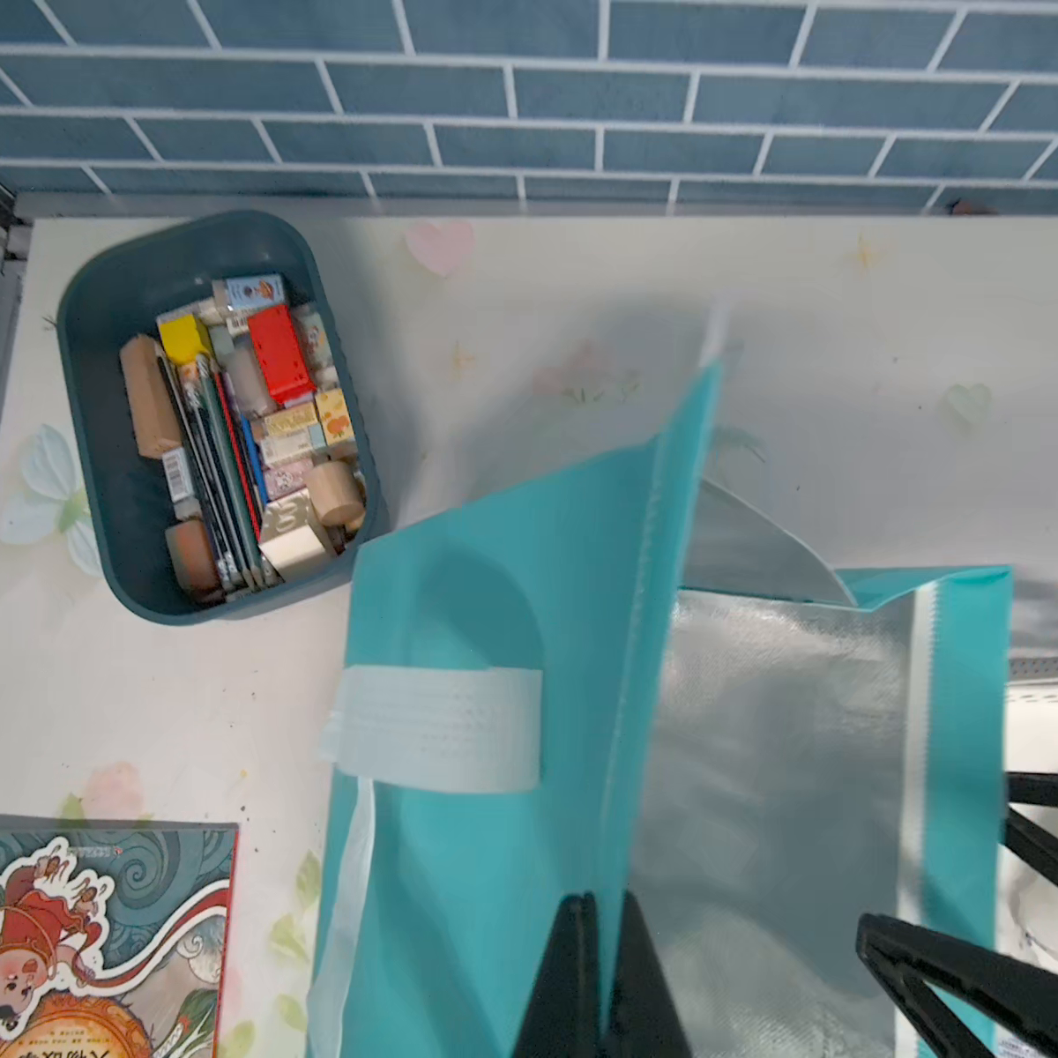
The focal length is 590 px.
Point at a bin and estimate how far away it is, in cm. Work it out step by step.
Position in the image: (155, 273)
Opposite edges: (166, 229), (264, 610)
Apparent span = sqrt((264 - 166)^2 + (610 - 229)^2) = 393 px
Actual span: about 25.0 cm
Depth = focal length * actual span / apparent span = 590 * 25.0 / 393 = 37.5 cm
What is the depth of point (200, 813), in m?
0.381
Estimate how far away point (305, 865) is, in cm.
37.6
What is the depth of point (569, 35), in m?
0.371
